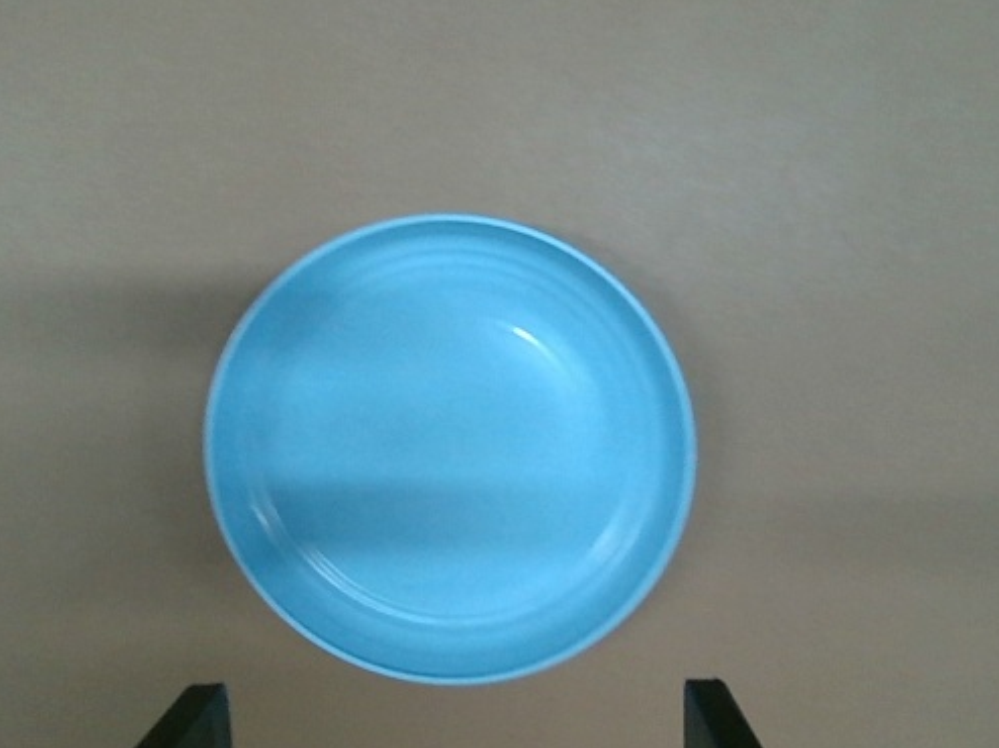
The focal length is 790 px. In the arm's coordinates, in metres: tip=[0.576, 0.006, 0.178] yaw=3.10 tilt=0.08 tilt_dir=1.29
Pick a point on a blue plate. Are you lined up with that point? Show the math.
Blue plate: pixel (449, 425)
Going straight down, the gripper lands at: (488, 468)
Gap right in the picture ≈ -0.016 m
Gap up in the picture ≈ 0.019 m
Picture right, in the arm's axes = (cos(yaw), sin(yaw)) = (cos(3.10), sin(3.10)) = (-0.999, 0.042)
Picture up, in the arm's axes = (-sin(yaw), cos(yaw)) = (-0.042, -0.999)
Move = gap right · picture right + gap up · picture up = -0.016 · (-0.999, 0.042) + 0.019 · (-0.042, -0.999) = (0.015, -0.020) m
Target = tip + move = (0.576, 0.006) + (0.015, -0.020) = (0.591, -0.014) m
Distance to move = √(0.015² + (-0.020)²) = 0.025 m
Lined up (within 0.02 m)? 0.025 ≥ 0.02, so no
